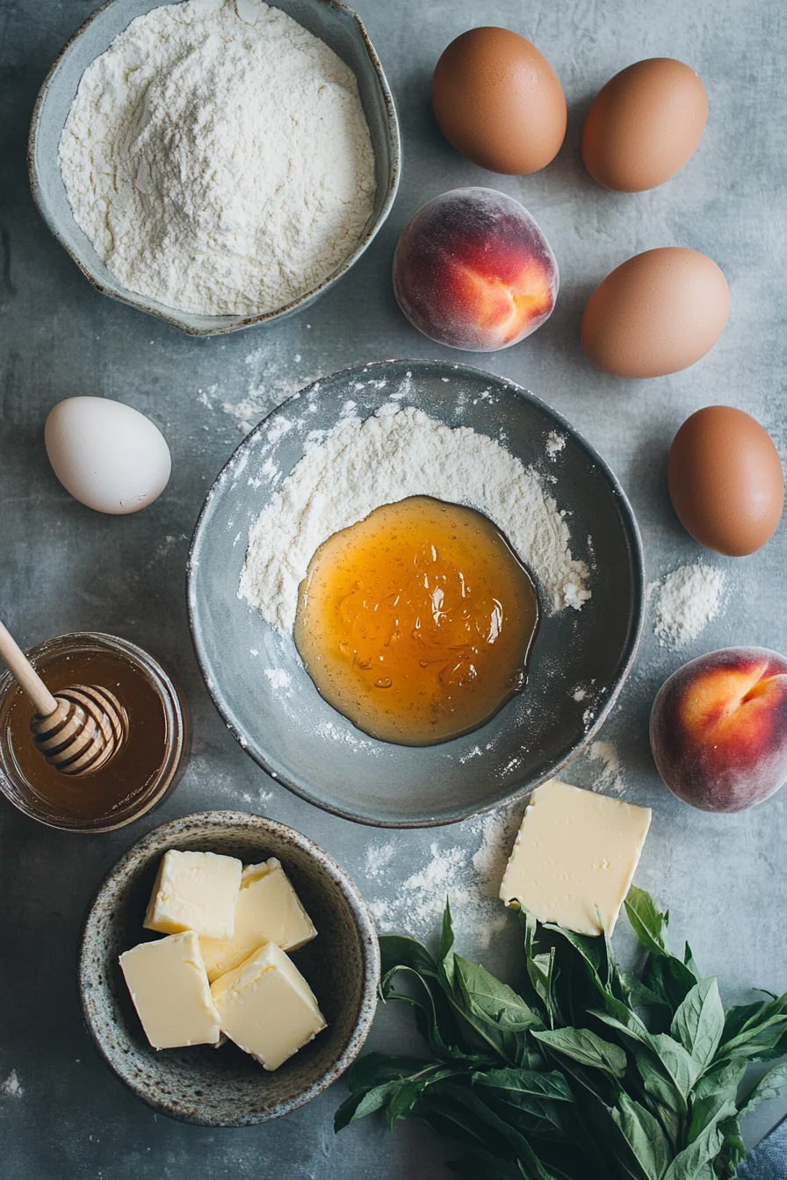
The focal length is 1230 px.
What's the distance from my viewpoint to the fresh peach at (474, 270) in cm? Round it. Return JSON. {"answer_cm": 48}
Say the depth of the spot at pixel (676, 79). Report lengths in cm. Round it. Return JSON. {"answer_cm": 49}
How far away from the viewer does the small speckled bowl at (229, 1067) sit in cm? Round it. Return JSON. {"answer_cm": 50}
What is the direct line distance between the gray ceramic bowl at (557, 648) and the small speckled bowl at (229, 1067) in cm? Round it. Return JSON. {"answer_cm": 22}
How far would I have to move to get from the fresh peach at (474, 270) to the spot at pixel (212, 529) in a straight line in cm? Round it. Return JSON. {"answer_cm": 14}
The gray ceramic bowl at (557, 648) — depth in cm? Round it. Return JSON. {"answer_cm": 52}
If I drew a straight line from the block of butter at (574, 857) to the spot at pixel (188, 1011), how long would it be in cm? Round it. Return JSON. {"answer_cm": 17}
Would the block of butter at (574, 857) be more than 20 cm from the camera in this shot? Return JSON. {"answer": true}
